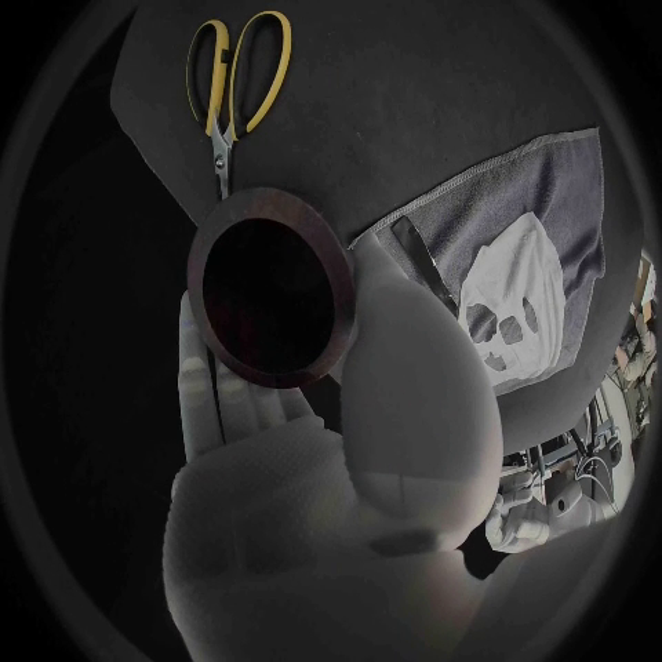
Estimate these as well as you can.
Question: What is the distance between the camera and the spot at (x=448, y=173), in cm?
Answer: The depth is 11.0 cm.

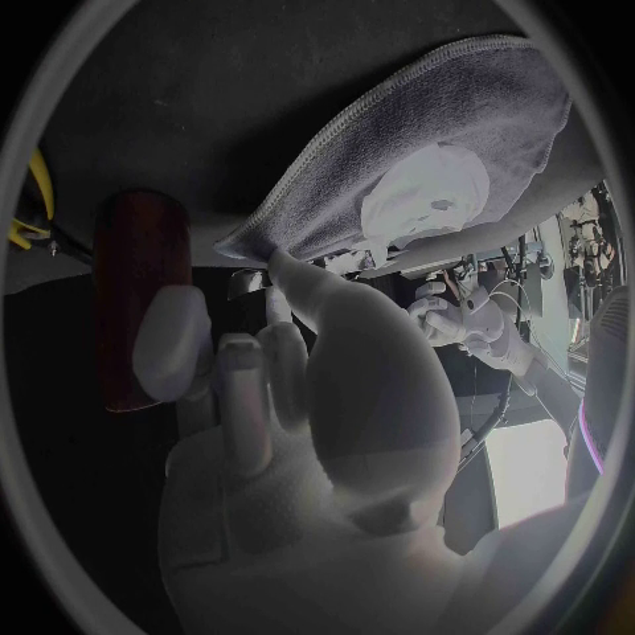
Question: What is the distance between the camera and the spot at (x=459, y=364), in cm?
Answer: The depth is 206.1 cm.

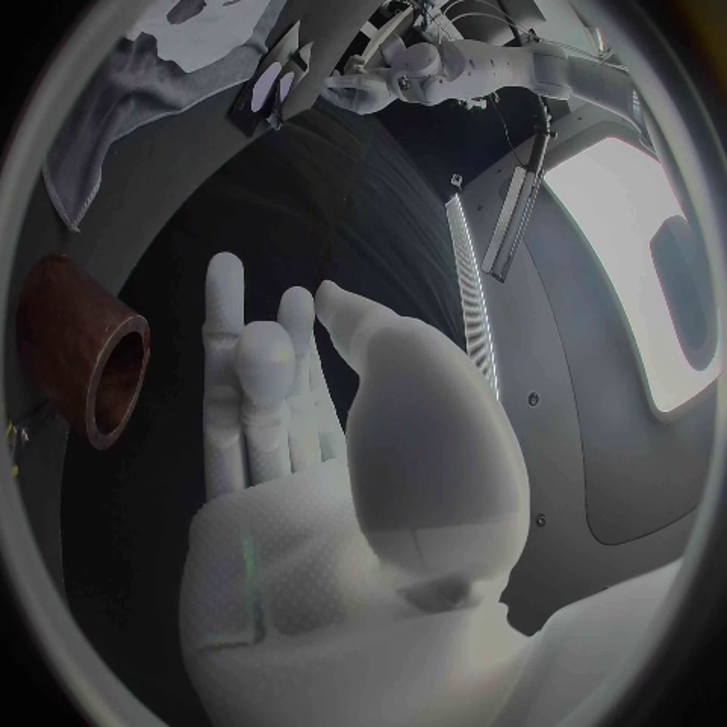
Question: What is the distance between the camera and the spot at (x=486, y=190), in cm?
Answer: The depth is 183.3 cm.

